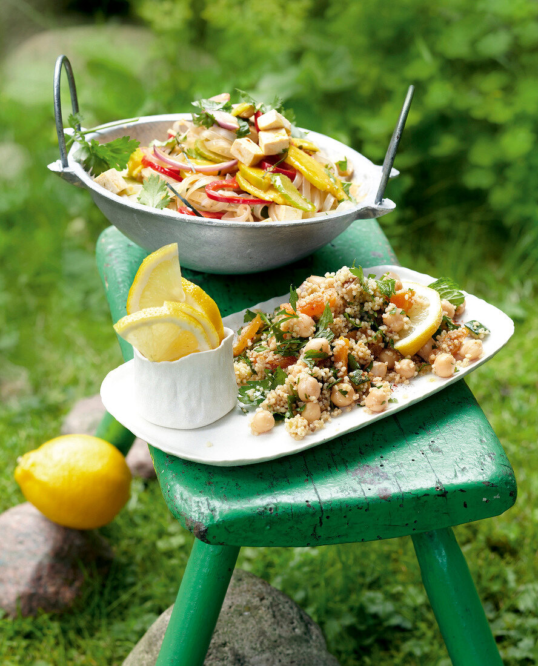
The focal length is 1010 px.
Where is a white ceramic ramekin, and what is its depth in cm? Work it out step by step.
Position in the image: (187, 387)
Edge pixels: (137, 401), (234, 373)
Size in pixels = √((234 - 137)² + (401 - 373)²) = 101 px
Actual size ≈ 6.8 cm
Distance from the camera = focal length · actual size / size in pixels = 1010 · 6.8 / 101 = 68.0 cm
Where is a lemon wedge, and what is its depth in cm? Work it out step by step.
Position in the image: (167, 332)
Edge pixels: (114, 329), (217, 333)
Size in pixels = √((217 - 114)² + (333 - 329)²) = 103 px
Actual size ≈ 6.8 cm
Distance from the camera = focal length · actual size / size in pixels = 1010 · 6.8 / 103 = 66.7 cm
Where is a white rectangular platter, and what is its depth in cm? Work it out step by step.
Position in the image: (277, 441)
Edge pixels: (140, 438), (511, 335)
Size in pixels = √((511 - 140)² + (438 - 335)²) = 385 px
Actual size ≈ 26.2 cm
Distance from the camera = focal length · actual size / size in pixels = 1010 · 26.2 / 385 = 68.7 cm
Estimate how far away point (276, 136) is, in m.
0.813
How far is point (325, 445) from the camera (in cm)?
69.8
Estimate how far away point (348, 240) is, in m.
0.918
